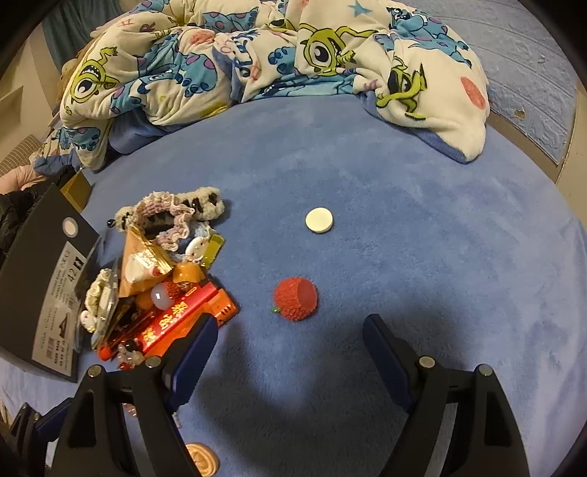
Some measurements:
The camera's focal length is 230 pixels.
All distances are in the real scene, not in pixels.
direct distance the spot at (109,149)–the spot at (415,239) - 880 millimetres.
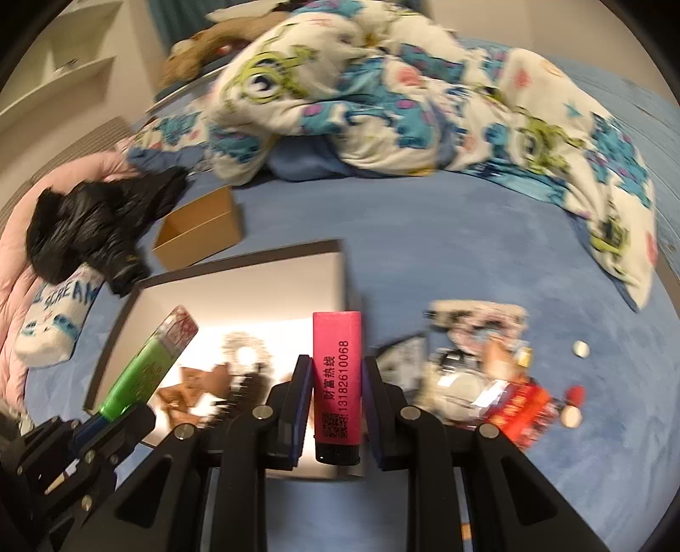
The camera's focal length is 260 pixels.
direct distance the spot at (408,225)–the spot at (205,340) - 382 millimetres.
